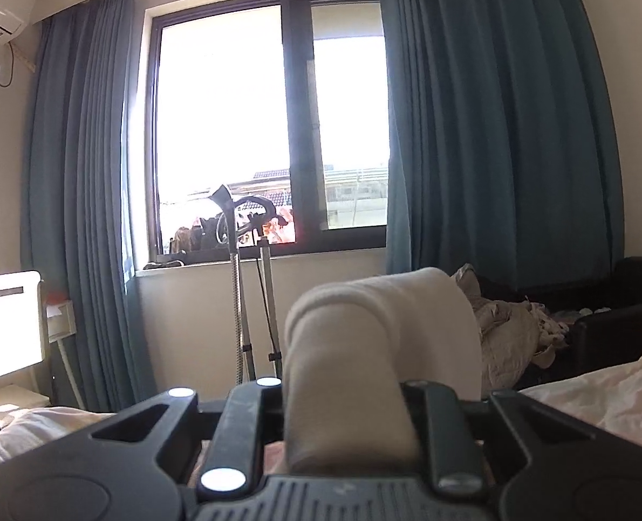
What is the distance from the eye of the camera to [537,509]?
0.144 ft

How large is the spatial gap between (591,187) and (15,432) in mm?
2232

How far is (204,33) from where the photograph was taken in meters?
1.921

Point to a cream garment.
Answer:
(352, 354)

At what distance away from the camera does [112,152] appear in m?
1.692

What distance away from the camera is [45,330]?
1267 mm

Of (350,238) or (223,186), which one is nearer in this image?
(223,186)

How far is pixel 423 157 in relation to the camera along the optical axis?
1622 millimetres

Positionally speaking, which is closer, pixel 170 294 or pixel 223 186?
pixel 223 186

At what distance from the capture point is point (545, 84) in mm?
1580

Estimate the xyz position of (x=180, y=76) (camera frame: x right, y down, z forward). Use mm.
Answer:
(-774, -1000, 1945)

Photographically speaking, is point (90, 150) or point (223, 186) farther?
point (90, 150)

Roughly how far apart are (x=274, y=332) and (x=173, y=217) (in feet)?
3.238

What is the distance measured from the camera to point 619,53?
1364 millimetres

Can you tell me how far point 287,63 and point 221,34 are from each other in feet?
1.532

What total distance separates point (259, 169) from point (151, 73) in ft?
2.785

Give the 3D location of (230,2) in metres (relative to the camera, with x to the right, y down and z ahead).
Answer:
(-0.516, -1.413, 1.851)

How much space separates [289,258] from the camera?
70.91 inches
